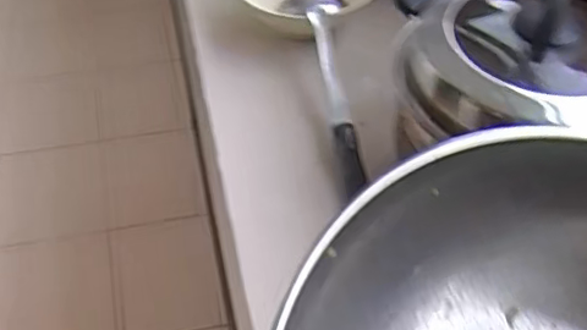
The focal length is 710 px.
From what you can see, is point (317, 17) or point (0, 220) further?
point (0, 220)

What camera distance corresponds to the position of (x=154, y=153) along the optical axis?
1.780m

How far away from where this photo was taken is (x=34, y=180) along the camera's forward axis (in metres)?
1.789

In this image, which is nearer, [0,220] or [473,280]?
[473,280]

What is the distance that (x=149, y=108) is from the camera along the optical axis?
1.885m

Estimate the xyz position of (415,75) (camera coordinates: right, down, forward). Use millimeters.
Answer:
(112, -84, 662)

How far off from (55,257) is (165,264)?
0.861 feet

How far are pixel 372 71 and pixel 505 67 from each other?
423 millimetres

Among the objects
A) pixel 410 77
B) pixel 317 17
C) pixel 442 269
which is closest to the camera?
pixel 442 269

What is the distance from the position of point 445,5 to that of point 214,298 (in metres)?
1.124

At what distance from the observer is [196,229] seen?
1.641 m

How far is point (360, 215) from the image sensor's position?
0.378m

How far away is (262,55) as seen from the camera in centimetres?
91.8

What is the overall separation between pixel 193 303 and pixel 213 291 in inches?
2.10

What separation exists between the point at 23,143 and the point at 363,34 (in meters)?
1.158

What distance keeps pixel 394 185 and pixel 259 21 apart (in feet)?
1.798

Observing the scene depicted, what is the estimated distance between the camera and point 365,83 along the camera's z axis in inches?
43.15

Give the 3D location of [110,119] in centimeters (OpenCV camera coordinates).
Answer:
(-48.6, -12.2, 186.4)

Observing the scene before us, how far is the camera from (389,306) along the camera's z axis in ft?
1.412

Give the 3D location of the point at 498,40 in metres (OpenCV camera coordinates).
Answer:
(0.185, -0.113, 0.648)

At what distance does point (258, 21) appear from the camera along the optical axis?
0.889m

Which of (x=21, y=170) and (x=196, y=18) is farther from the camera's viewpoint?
(x=21, y=170)

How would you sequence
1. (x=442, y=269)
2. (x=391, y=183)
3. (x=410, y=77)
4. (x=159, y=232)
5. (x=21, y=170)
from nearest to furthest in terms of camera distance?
(x=391, y=183) → (x=442, y=269) → (x=410, y=77) → (x=159, y=232) → (x=21, y=170)
